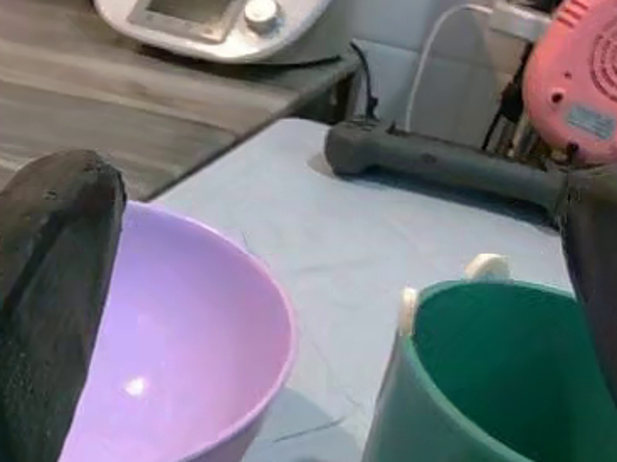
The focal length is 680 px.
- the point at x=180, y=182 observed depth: 0.46 meters.
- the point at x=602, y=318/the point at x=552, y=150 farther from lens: The point at x=552, y=150.
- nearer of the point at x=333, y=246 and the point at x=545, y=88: The point at x=333, y=246.
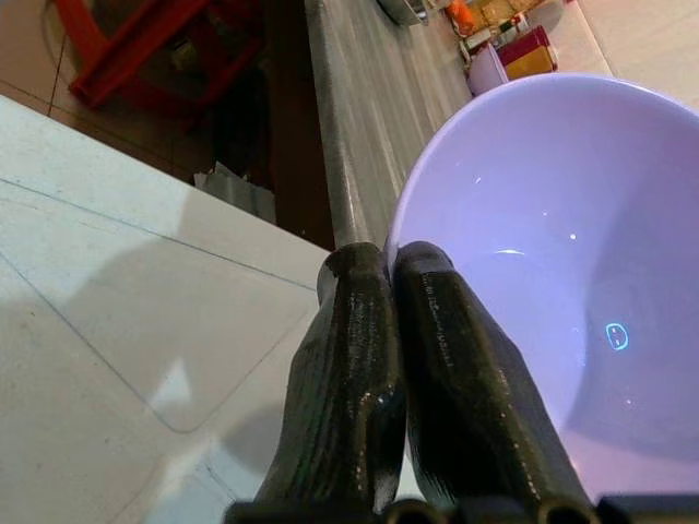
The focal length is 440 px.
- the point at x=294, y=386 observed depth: 0.07 meters.
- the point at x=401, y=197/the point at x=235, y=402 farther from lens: The point at x=235, y=402.
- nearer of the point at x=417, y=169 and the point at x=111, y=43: The point at x=417, y=169.
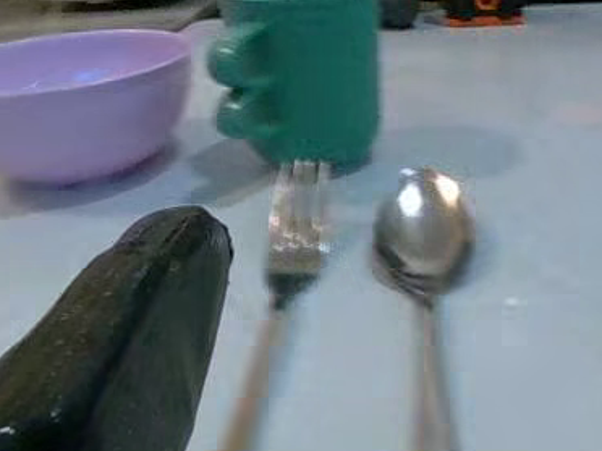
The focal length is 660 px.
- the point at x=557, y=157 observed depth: 0.35 meters.
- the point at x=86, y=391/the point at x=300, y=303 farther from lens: The point at x=300, y=303.
